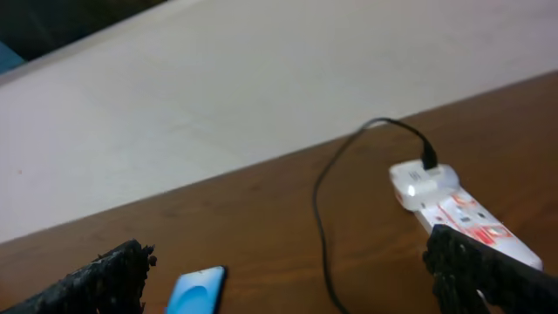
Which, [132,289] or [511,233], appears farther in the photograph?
[511,233]

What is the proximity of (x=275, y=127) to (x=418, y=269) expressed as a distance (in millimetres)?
391

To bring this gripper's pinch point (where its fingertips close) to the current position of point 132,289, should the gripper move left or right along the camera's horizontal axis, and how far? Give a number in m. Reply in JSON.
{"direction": "left", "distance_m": 0.043}

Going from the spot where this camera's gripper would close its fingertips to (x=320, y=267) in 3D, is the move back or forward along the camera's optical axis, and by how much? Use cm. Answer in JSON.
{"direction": "forward", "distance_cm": 24.6}

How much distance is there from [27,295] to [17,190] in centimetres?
33.2

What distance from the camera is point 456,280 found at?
7.7 cm

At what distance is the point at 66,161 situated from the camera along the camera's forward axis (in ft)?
2.150

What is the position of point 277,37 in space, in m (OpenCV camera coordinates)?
(0.003, -0.224, 0.536)

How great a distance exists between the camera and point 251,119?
23.69 inches

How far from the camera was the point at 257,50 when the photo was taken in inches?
21.44

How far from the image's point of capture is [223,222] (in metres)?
0.488

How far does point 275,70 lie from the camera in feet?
1.838

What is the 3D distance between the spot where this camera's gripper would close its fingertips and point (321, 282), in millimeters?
257

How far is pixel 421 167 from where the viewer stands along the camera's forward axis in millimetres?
349

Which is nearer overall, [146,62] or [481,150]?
[481,150]

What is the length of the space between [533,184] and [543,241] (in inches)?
3.71

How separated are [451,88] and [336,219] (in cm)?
39.6

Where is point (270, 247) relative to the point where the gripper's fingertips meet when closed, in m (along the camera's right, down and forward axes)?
(-0.008, 0.094, 0.304)

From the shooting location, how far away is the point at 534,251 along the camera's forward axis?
0.272m

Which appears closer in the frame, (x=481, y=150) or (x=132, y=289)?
(x=132, y=289)

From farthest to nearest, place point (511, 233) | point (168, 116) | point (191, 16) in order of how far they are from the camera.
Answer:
point (168, 116) → point (191, 16) → point (511, 233)

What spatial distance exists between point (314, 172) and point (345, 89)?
0.611ft

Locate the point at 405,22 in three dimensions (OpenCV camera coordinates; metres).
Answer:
(0.243, -0.250, 0.527)

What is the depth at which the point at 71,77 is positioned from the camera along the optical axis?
1.882 ft

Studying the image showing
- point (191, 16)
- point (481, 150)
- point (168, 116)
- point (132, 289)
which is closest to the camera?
point (132, 289)

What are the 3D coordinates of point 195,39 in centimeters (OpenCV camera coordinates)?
(-15.3, -22.1, 53.7)

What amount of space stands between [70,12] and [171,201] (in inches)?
16.80
